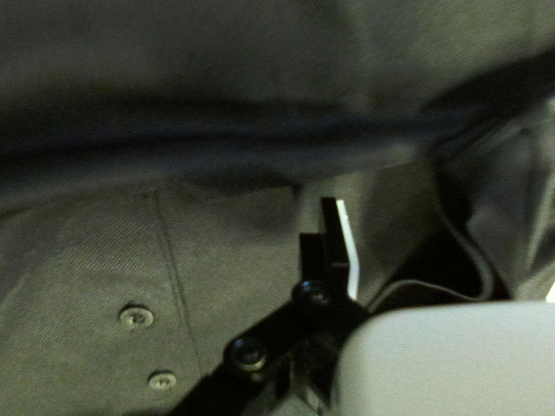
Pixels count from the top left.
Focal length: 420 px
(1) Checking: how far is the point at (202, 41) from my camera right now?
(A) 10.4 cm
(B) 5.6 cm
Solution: (A)
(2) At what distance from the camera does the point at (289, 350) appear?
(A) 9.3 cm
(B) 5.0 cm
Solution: (A)
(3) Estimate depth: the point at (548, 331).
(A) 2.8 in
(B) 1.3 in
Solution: (A)
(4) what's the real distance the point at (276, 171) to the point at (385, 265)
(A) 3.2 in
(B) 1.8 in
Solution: (A)
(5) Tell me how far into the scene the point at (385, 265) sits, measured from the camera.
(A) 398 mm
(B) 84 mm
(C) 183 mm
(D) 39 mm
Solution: (C)
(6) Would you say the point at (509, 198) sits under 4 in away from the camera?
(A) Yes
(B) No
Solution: (B)
